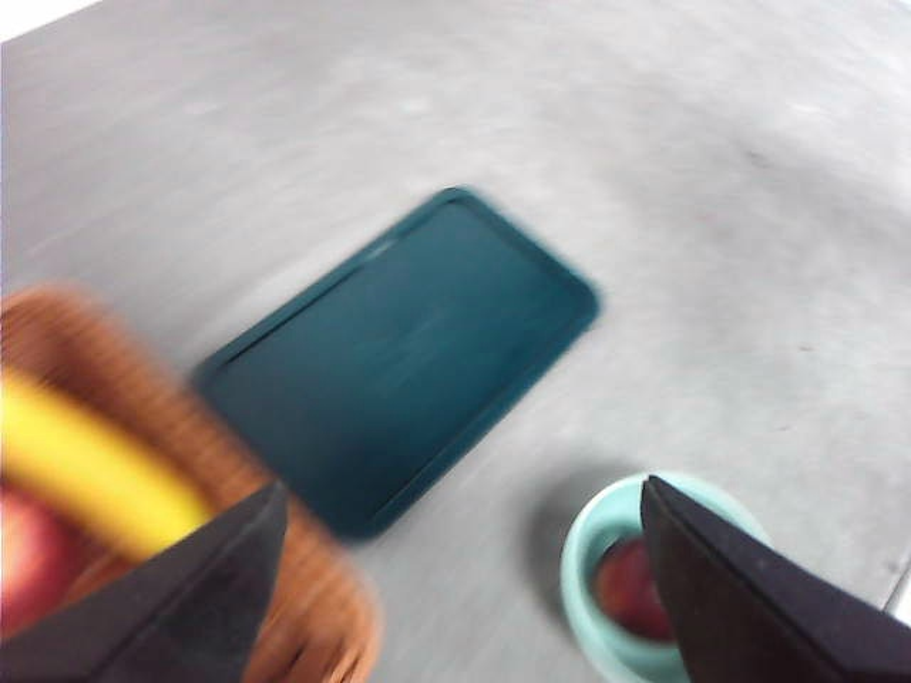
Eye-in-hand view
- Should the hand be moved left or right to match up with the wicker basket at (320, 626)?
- Left.
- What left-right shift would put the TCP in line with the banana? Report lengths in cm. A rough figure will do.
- Left 21 centimetres.
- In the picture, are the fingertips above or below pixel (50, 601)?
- Above.
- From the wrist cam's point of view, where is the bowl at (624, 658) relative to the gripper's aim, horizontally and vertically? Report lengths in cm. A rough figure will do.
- Right 9 centimetres and down 22 centimetres.
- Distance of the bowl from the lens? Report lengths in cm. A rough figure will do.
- Approx. 37 centimetres.
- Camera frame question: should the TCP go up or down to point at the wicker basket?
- Down.
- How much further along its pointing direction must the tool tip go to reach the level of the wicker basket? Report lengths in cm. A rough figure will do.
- Approx. 16 centimetres.
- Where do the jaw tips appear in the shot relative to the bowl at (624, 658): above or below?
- Above.
